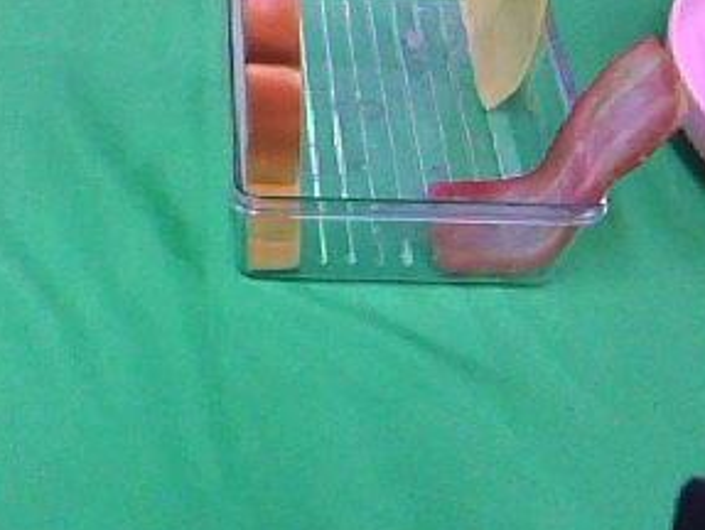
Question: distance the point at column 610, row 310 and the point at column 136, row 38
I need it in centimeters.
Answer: approx 23.4 centimeters

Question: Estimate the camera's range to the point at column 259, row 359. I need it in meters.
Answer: It's roughly 0.433 meters from the lens.

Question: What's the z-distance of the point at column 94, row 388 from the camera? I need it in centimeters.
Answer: 41.5 centimeters from the camera.

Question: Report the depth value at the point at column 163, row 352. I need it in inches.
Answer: The camera is 16.9 inches from the point at column 163, row 352.

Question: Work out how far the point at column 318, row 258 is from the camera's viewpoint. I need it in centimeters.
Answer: Estimated at 45.3 centimeters.

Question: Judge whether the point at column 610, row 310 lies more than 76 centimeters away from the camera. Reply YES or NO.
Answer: NO.

